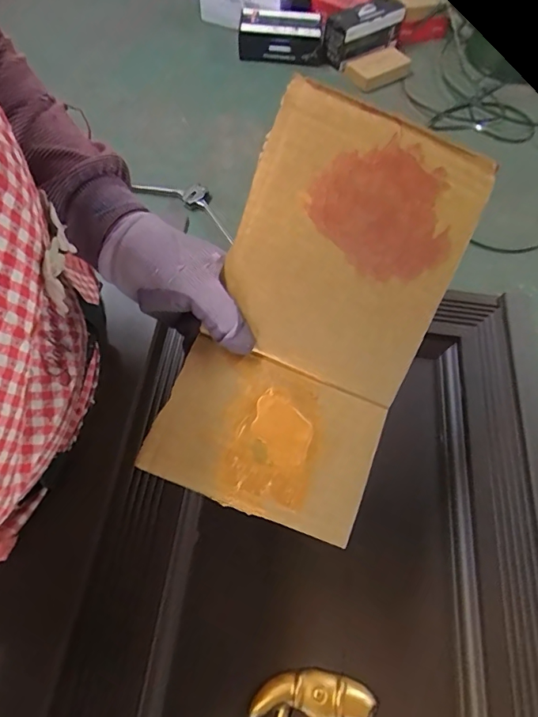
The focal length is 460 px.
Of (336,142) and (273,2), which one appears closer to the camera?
(336,142)

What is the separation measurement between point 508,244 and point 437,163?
5.792 feet

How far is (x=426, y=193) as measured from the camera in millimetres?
331

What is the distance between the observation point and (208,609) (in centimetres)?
48.6

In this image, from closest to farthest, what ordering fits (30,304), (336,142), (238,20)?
(30,304) < (336,142) < (238,20)

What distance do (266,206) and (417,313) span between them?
13.5cm

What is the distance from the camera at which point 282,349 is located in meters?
0.35

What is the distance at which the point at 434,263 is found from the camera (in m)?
0.34

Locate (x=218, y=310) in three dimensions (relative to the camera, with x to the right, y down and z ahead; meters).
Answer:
(-0.035, -0.033, 0.320)

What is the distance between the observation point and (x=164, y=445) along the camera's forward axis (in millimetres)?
320

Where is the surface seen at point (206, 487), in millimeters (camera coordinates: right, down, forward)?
(-44, 90, 319)

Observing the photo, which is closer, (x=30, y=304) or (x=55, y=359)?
(x=30, y=304)

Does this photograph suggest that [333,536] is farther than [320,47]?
No

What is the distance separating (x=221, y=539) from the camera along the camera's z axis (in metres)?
0.49

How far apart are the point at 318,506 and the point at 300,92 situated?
294 mm

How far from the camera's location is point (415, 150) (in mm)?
327

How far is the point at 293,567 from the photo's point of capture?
48.3cm

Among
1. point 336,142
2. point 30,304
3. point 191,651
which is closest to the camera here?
point 30,304

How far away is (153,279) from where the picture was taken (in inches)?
12.41

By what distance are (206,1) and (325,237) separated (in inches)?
100.48

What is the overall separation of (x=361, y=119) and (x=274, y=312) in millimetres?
149

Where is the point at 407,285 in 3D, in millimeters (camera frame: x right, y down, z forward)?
(102, -54, 339)

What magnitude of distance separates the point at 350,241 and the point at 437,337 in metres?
0.28
